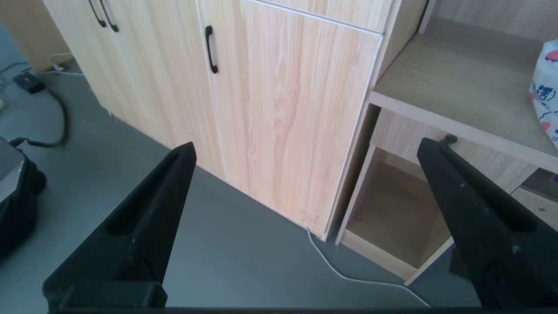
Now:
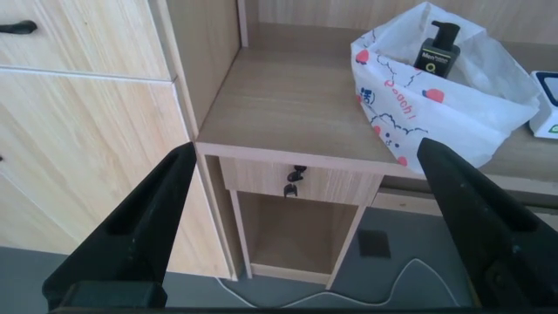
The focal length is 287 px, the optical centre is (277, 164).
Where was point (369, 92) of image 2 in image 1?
[549, 90]
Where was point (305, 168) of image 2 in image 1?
[456, 140]
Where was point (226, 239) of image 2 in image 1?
[340, 194]
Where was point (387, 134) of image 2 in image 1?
[556, 131]
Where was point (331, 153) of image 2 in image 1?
[491, 131]
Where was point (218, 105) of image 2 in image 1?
[393, 70]
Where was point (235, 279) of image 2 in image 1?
[324, 240]
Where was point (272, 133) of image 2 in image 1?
[438, 102]
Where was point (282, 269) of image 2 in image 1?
[371, 246]
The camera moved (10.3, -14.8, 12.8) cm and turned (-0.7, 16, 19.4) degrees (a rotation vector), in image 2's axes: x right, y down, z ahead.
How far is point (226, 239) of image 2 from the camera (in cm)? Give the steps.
In image 1: (340, 194)
Lens distortion: small
With the camera's turn undone = (340, 194) rotated by (0.7, -16, -19.4) degrees = (266, 181)
Disparity in y = 181 - 239 = -58 px
Pixels from centre = 181 - 164 = 17 px
Depth = (focal length × move down - pixels from centre × move ahead) / disparity = (287 × (-14.8) - 17 × 12.8) / (-58) = (-4247.6 - 217.6) / (-58) = -4465.2 / (-58) = 77.0 cm
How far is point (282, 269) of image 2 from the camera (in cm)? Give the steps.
In image 1: (371, 246)
Lens distortion: small
With the camera's turn undone = (371, 246) rotated by (0.7, -16, -19.4) degrees = (309, 217)
Disparity in y = 217 - 269 = -52 px
Pixels from centre = 217 - 164 = 53 px
Depth = (focal length × move down - pixels from centre × move ahead) / disparity = (287 × (-14.8) - 53 × 12.8) / (-52) = (-4247.6 - 678.4) / (-52) = -4926 / (-52) = 94.7 cm
